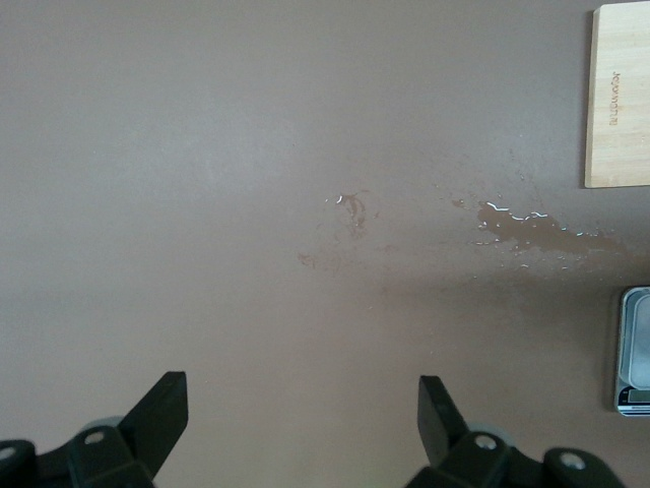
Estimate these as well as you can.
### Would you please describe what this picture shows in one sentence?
Two black gripper fingers are seen above a plain greyish surface with a wet spill on it, with part of a pale wooden board and part of a small grey device with a clear top at the right edge.

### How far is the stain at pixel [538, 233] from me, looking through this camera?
roughly 23 inches

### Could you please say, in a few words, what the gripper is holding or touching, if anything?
Nothing, it's empty

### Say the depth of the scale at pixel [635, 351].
roughly 22 inches

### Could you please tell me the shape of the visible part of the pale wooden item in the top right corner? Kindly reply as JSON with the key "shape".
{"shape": "rectangular"}

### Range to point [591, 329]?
roughly 24 inches

